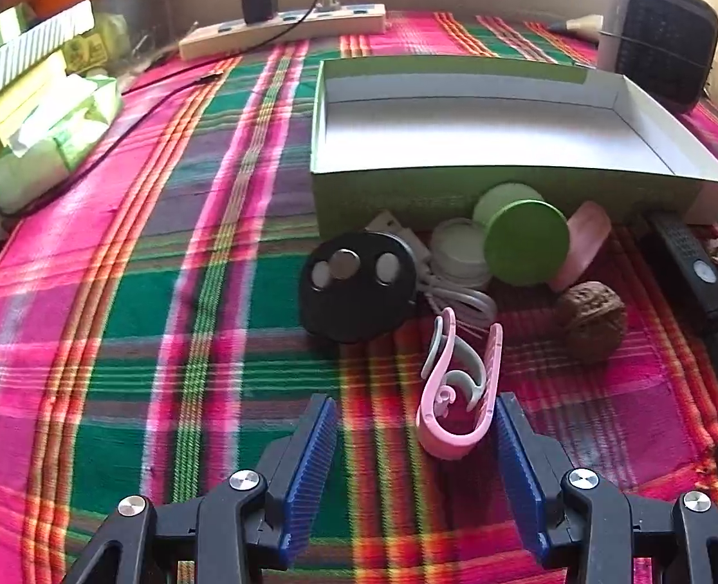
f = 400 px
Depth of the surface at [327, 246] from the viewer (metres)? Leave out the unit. 0.146
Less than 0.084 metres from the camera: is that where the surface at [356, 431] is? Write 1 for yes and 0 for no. 0
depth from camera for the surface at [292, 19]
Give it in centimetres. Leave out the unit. 37.7
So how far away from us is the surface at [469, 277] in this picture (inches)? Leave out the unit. 5.6
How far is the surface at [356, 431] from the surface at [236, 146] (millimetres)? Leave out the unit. 196
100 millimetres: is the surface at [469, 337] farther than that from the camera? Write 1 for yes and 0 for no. 1
